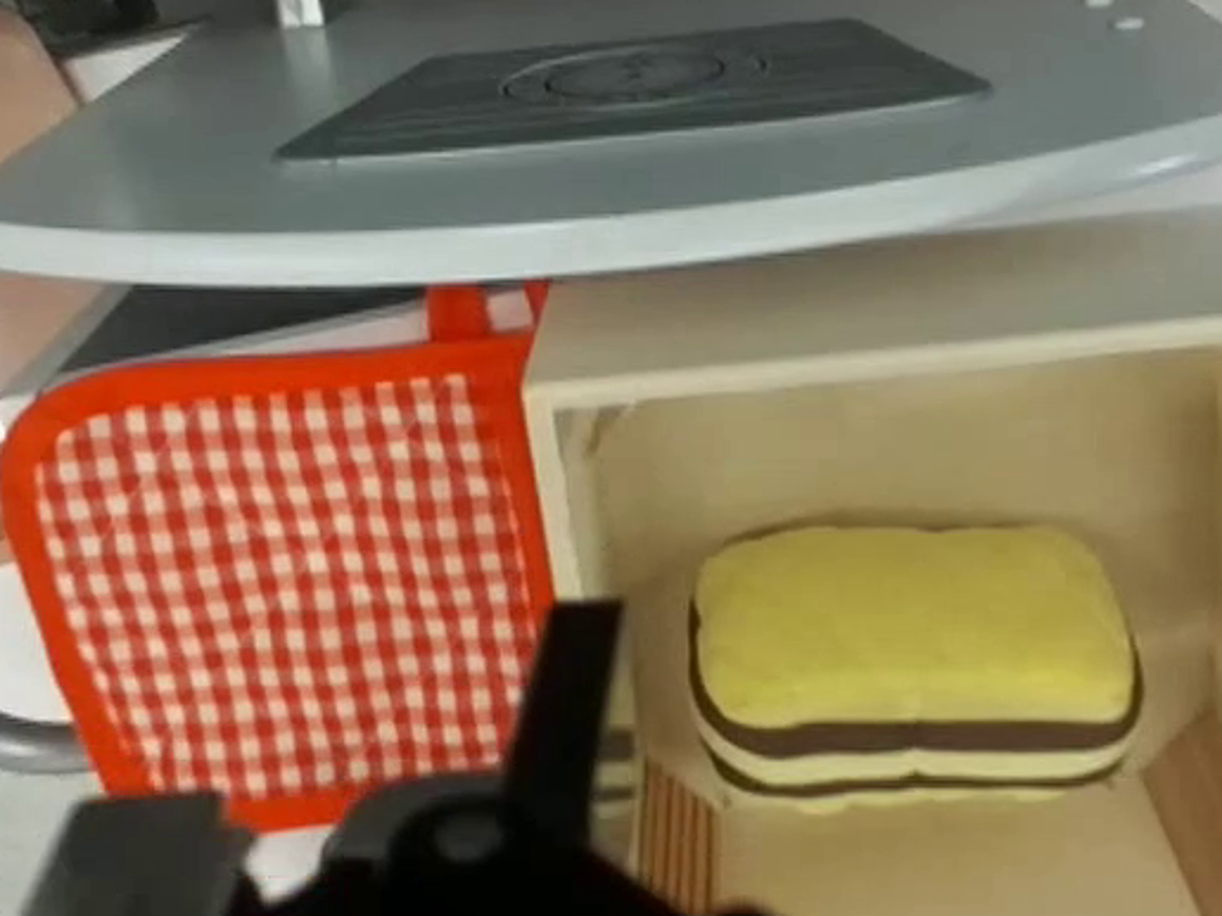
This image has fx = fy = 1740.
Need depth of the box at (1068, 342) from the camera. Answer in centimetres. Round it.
27
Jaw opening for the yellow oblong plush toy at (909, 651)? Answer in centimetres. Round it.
5
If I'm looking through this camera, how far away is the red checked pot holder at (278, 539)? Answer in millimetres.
350
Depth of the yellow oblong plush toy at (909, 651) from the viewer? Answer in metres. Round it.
0.32
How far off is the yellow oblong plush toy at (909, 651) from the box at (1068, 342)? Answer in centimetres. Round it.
7
